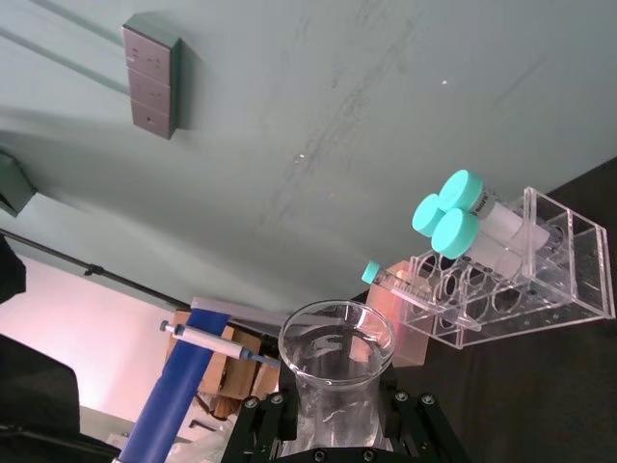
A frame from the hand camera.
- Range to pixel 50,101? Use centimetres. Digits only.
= 94.8
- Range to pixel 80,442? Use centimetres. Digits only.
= 108.3
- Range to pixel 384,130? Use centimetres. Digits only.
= 71.7
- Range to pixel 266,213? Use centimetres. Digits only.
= 110.9
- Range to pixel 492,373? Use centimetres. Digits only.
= 33.4
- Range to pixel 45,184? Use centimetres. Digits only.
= 139.8
